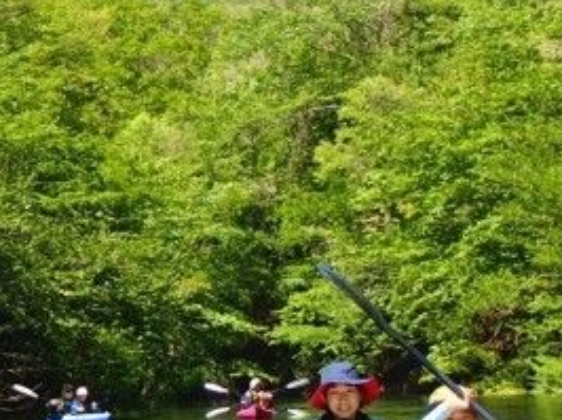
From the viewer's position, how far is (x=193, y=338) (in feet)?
148

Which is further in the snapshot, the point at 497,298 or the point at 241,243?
the point at 241,243

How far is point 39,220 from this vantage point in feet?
116

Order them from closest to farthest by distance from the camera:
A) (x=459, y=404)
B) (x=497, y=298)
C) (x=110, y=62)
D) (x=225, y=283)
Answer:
(x=459, y=404), (x=497, y=298), (x=225, y=283), (x=110, y=62)

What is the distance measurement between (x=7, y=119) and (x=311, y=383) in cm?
1140

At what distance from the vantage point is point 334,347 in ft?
151

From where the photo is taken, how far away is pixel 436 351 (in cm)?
4253

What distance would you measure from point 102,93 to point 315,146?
9191mm

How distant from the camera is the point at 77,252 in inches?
1469

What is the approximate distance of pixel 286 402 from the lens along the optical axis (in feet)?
142

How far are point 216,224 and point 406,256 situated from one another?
18.7ft

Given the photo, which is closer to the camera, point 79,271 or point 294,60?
point 79,271

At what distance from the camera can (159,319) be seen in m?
42.4

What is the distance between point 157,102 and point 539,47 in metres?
24.7

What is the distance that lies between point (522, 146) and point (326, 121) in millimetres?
12074

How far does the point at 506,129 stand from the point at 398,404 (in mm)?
6343

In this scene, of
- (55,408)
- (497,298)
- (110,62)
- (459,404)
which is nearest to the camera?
(459,404)

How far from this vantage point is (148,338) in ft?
139

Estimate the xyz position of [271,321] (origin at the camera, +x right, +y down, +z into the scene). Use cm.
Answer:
(-24, 278, 5103)

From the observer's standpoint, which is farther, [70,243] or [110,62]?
[110,62]

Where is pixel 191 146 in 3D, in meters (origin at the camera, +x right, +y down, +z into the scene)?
(-2.24, -1.58, 51.20)

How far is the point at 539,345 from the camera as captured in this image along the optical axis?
39825mm

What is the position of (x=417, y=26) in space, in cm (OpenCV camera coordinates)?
(343, -464, 5224)
